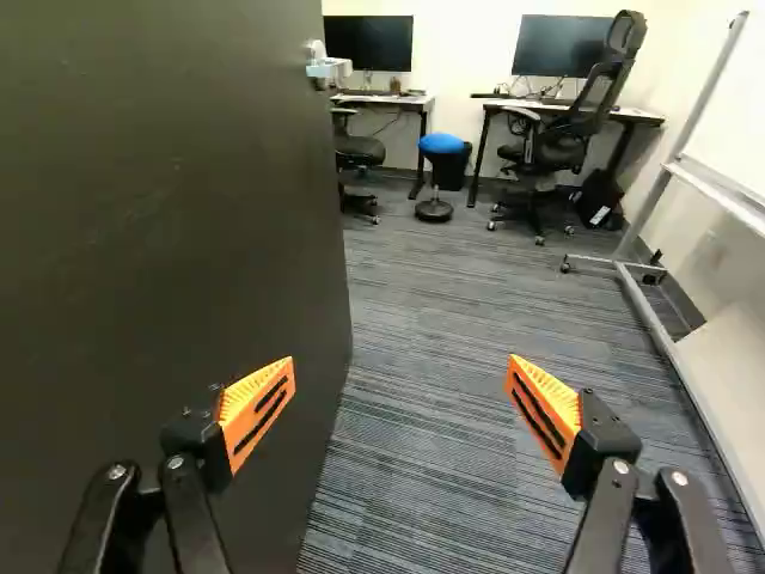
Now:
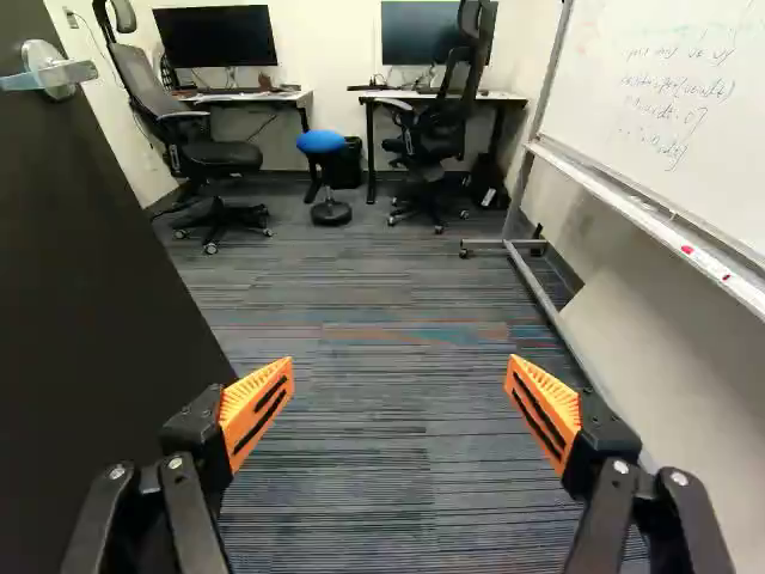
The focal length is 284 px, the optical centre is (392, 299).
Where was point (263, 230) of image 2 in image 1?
[372, 218]
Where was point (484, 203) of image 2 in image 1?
[594, 221]
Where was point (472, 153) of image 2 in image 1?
[589, 168]
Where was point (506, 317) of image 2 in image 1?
[608, 338]
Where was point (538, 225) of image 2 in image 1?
[657, 251]
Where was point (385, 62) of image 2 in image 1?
[513, 73]
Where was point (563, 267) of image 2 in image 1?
[681, 299]
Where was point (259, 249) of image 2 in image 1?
[366, 234]
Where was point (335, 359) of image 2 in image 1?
[429, 340]
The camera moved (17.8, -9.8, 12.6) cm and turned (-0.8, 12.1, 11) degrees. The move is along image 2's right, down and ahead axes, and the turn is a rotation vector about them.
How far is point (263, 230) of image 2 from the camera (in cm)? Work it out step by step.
Same point in image 1: (372, 218)
Lens distortion: small
Corrected for the turn = (372, 218) rotated by (0.8, -12.1, -11) degrees = (293, 222)
Parallax in x = 293 - 263 = 30 px
Pixels from centre = 293 - 392 = -99 px
Depth = (focal length * move right - pixels from centre * move ahead) / parallax = (284 * 17.8 - (-99) * 12.6) / 30 = (5055.2 - (-1247.4)) / 30 = 6302.6 / 30 = 210.1 cm
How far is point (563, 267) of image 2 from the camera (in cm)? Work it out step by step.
Same point in image 1: (681, 299)
Lens distortion: small
Corrected for the turn = (681, 299) rotated by (0.8, -12.1, -11) degrees = (575, 254)
Parallax in y = 254 - 267 = -13 px
Pixels from centre = 254 - 299 = -45 px
Depth = (focal length * move down - pixels from centre * move ahead) / parallax = (284 * (-9.8) - (-45) * 12.6) / (-13) = (-2783.2 - (-567)) / (-13) = -2216.2 / (-13) = 170.5 cm
